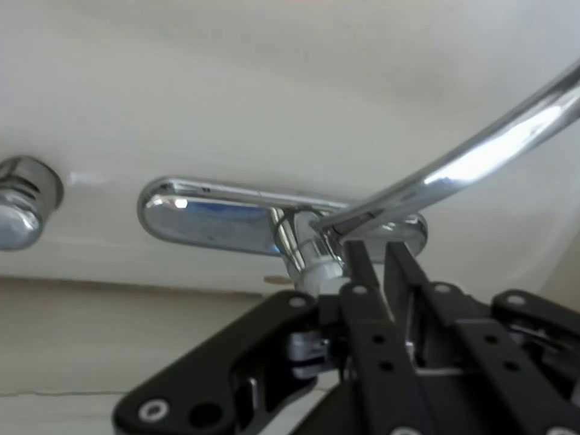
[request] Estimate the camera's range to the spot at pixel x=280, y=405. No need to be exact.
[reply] Roughly 0.11 meters.
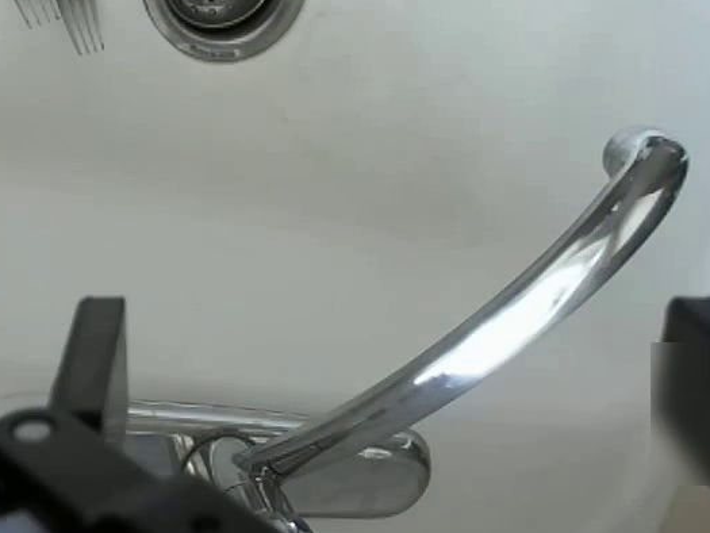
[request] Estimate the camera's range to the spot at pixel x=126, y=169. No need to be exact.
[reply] Roughly 0.65 meters.
